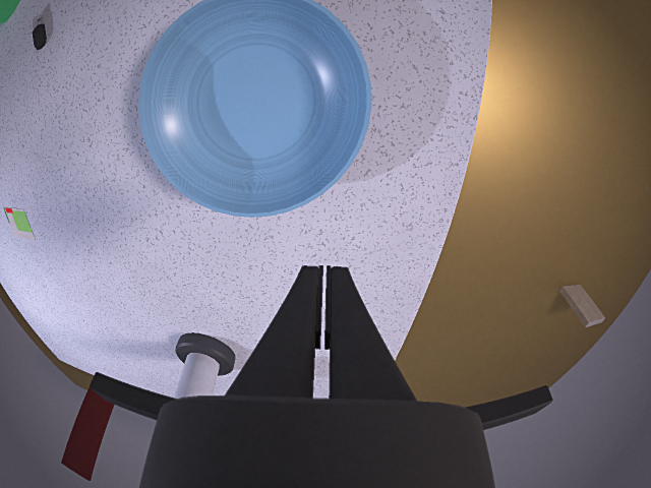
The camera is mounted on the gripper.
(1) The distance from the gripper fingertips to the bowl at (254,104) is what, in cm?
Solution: Approximately 14 cm.
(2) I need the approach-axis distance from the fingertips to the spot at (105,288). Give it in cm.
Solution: Approximately 11 cm.
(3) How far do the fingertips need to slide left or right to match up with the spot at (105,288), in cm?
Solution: Left: 31 cm.
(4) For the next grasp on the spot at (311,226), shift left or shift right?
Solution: Left.
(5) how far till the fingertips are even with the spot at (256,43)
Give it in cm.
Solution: Approximately 12 cm.
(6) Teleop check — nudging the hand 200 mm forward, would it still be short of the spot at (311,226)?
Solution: No.
